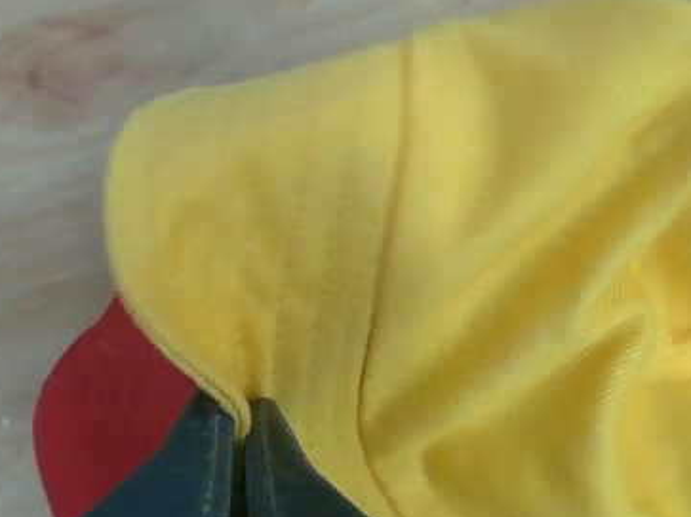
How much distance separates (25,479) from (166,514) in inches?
11.93

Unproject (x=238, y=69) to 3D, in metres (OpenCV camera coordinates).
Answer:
(-0.056, -0.096, 0.421)

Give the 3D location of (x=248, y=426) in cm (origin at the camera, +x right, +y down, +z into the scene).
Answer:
(-1.5, 2.5, 11.9)

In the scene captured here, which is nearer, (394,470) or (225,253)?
(225,253)

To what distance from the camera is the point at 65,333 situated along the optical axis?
0.369 m

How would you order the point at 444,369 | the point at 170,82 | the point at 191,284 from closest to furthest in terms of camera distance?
the point at 191,284 < the point at 444,369 < the point at 170,82

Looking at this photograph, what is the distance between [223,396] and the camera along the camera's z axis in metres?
0.124

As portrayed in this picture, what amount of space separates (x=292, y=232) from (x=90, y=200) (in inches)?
11.01

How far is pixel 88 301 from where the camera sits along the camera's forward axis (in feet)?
1.229

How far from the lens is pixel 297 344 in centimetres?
13.5

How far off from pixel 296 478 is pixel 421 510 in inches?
2.45

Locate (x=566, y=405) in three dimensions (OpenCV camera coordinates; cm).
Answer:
(3.8, 2.6, 14.9)

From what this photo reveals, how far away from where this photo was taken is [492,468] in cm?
15.3

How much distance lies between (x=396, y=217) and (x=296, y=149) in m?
0.019

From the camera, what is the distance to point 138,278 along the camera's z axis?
0.119 meters

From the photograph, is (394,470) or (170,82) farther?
(170,82)

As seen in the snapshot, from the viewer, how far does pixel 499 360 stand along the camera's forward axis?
5.74 inches

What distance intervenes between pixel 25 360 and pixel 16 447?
40mm

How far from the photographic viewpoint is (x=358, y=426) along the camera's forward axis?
148mm

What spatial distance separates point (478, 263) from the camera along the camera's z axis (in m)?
0.138

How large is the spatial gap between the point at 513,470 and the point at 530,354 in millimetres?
23

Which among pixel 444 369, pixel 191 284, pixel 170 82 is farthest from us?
pixel 170 82
